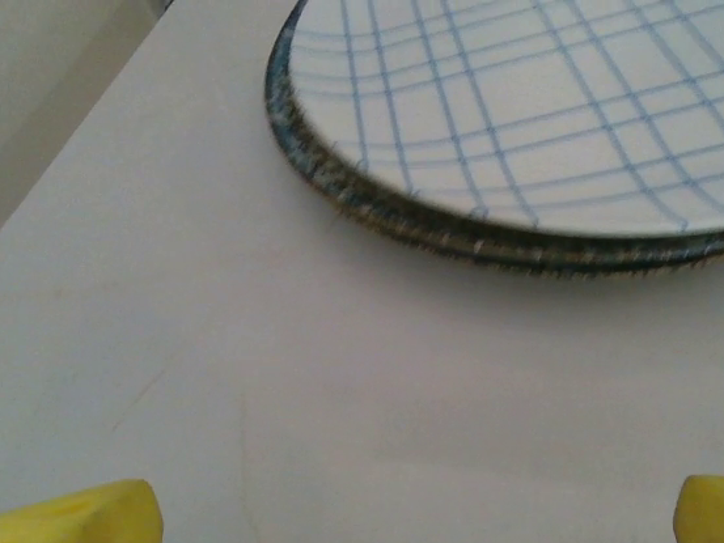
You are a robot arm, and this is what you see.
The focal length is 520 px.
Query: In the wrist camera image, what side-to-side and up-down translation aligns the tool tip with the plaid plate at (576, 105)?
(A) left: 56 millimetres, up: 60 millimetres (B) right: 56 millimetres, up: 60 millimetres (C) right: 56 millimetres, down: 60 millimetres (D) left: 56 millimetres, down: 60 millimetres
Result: (B) right: 56 millimetres, up: 60 millimetres
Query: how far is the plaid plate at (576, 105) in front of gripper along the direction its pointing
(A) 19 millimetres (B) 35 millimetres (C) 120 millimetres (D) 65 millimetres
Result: (C) 120 millimetres
